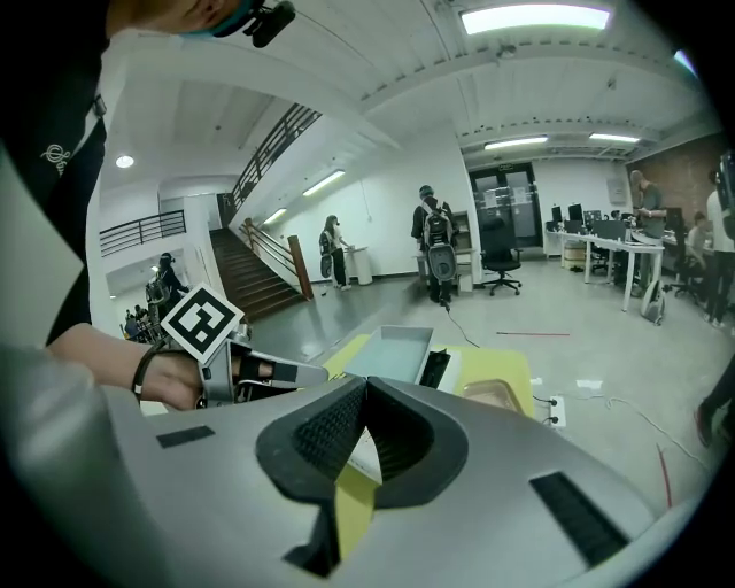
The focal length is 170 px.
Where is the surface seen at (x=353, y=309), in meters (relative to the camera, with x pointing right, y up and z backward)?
(-0.179, -0.197, -2.316)

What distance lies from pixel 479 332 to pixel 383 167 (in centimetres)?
331.0

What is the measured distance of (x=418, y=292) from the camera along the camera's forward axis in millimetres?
2994

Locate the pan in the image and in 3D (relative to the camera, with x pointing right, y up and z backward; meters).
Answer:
[391, 350], at (0.063, -0.144, -0.434)

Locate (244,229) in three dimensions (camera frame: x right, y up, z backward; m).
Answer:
(-3.800, 2.045, -4.569)

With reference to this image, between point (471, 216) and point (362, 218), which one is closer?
point (471, 216)

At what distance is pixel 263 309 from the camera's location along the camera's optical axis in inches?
113.47

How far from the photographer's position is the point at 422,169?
2.634 meters

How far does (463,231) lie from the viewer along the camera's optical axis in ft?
8.028

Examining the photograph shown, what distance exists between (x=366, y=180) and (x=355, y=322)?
9.823 ft

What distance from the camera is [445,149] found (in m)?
2.300

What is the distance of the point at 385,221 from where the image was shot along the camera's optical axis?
3353mm

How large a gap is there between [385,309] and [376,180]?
2.685m

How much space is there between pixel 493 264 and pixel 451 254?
848 millimetres

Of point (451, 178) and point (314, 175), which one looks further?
point (314, 175)

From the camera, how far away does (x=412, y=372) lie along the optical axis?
34.5 cm

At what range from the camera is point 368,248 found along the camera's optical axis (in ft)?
12.369

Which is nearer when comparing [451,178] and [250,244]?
[451,178]
